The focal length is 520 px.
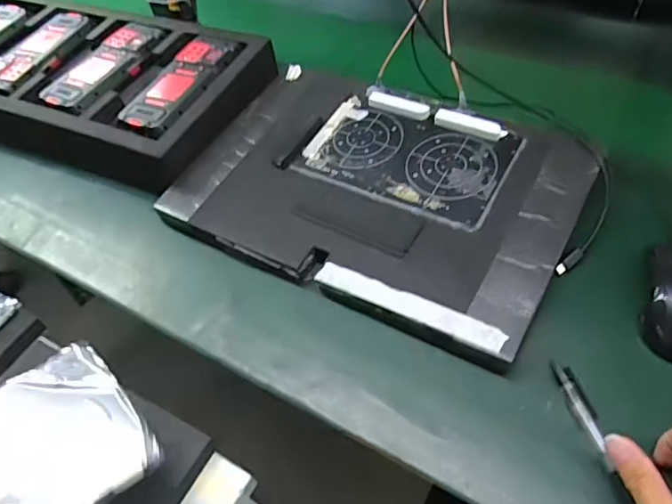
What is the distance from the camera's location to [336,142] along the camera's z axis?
56.4 cm

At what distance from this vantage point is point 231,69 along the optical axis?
23.89 inches

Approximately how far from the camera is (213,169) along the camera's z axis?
0.570m

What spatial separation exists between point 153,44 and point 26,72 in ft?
0.513

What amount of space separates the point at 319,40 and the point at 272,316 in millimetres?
823

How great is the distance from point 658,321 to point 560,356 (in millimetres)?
83

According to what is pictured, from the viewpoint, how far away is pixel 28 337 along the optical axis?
2.074ft

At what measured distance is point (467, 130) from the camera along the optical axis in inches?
21.35

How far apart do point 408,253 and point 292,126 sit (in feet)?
0.709

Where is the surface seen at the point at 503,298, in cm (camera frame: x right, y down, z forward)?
(14.1, 3.9, 43.3)

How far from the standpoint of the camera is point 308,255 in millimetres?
489

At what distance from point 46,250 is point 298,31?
30.56 inches

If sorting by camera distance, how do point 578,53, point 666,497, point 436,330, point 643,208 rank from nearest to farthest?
point 666,497
point 436,330
point 643,208
point 578,53

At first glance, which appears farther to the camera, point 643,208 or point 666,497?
point 643,208

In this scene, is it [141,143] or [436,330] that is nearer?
[436,330]

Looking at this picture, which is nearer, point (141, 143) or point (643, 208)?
point (643, 208)

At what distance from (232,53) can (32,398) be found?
419 mm

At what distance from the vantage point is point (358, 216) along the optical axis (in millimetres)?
491

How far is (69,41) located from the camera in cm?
69.5

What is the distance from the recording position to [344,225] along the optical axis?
0.492 meters

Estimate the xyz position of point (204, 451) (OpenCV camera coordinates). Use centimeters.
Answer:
(-12.7, 19.4, 51.9)

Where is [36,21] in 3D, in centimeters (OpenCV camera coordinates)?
(-40.3, -31.1, 73.4)

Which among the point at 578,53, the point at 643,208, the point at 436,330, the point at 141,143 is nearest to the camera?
the point at 436,330
